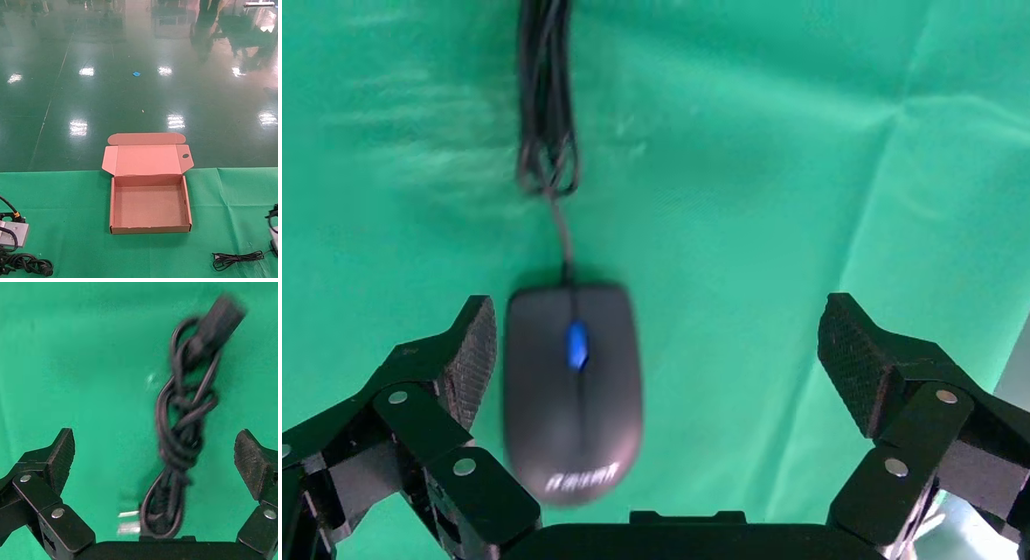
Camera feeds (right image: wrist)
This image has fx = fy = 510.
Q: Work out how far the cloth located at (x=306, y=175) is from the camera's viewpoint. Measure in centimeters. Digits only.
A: 15.2
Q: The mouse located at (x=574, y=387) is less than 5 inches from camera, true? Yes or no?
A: no
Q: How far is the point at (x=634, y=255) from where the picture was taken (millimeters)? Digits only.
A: 200
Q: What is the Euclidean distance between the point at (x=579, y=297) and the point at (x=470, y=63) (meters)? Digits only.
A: 0.086
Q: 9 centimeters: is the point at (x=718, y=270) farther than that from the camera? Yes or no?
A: yes
